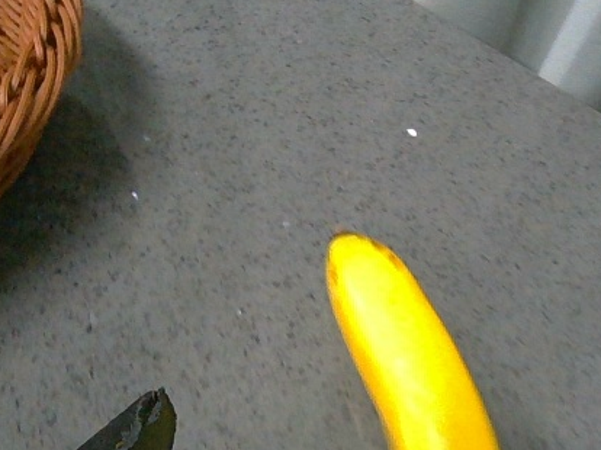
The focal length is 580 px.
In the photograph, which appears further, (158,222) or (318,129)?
(318,129)

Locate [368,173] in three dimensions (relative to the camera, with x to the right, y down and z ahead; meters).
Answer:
(0.036, -0.027, 0.305)

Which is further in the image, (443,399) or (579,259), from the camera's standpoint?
(579,259)

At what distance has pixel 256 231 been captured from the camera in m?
0.278

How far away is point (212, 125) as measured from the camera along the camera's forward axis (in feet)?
1.047

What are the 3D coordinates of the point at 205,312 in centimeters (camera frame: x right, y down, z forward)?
(-4.1, 3.8, 25.1)

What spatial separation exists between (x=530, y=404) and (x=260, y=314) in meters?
0.122

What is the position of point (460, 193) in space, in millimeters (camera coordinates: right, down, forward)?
(84, -16, 301)

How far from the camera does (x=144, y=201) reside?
11.24 inches

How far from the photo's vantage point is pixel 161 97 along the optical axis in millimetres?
329

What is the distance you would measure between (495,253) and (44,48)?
219 millimetres

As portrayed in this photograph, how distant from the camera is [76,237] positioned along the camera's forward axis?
271mm

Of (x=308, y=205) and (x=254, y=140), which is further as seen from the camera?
(x=254, y=140)

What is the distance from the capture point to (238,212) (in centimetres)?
28.4

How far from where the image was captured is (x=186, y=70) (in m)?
0.344

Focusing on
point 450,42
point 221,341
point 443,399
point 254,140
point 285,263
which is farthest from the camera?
point 450,42

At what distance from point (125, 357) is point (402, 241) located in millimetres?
136

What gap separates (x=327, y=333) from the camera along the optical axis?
0.248m

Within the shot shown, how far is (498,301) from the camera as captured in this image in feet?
0.862

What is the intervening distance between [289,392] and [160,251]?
8.9cm

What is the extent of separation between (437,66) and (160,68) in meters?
0.166

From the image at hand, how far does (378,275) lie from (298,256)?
54 millimetres

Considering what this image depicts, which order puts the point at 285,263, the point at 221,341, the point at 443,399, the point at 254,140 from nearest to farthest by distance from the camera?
1. the point at 443,399
2. the point at 221,341
3. the point at 285,263
4. the point at 254,140
